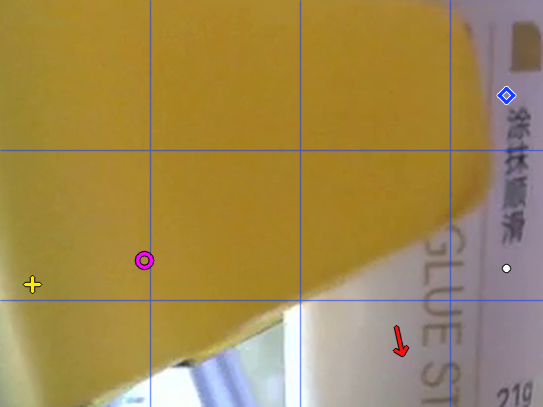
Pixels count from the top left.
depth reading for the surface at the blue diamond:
2.3 in
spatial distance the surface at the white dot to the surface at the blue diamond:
0.6 in
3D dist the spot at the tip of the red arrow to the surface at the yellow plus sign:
1.1 in
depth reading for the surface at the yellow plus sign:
2.0 in
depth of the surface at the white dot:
2.4 in
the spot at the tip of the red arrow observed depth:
2.5 in
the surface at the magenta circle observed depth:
2.0 in
